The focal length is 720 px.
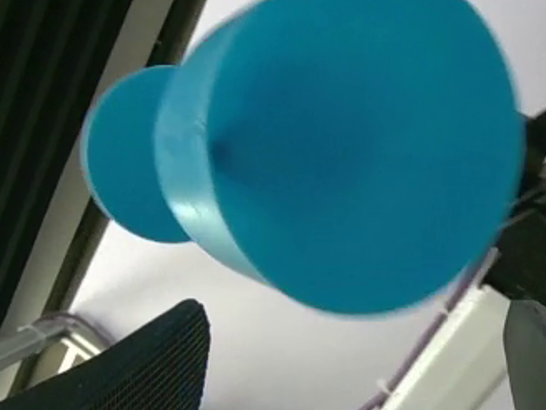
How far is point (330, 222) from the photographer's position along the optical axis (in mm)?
173

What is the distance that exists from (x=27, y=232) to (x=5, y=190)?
1.078 feet

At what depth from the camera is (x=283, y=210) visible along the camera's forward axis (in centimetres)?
17.1

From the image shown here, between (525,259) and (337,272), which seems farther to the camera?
(525,259)

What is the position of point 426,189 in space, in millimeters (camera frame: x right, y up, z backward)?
(39, 4, -176)

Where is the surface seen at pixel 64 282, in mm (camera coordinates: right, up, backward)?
(-873, -332, -3181)

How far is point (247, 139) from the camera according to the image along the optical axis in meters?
0.168

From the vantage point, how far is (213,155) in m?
0.166

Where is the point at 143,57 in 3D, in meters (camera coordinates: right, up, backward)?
(-0.470, 0.549, -2.788)

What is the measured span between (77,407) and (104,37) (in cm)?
280.4

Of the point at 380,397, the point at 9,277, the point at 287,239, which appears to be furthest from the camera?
the point at 9,277

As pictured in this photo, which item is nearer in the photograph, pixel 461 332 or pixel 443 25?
pixel 443 25

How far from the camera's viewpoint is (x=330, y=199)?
0.567 ft

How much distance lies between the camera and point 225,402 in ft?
3.552

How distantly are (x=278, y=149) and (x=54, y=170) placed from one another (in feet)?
9.688

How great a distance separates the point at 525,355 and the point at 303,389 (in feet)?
3.024

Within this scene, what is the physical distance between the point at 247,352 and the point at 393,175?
90.8 cm

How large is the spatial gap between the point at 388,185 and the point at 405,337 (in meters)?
0.795

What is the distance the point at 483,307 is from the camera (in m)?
0.466

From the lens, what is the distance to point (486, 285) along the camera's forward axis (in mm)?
461

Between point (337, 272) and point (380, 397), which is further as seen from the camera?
point (380, 397)

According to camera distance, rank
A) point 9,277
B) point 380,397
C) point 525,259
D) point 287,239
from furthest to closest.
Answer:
point 9,277 > point 380,397 > point 525,259 > point 287,239

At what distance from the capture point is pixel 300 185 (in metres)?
0.171
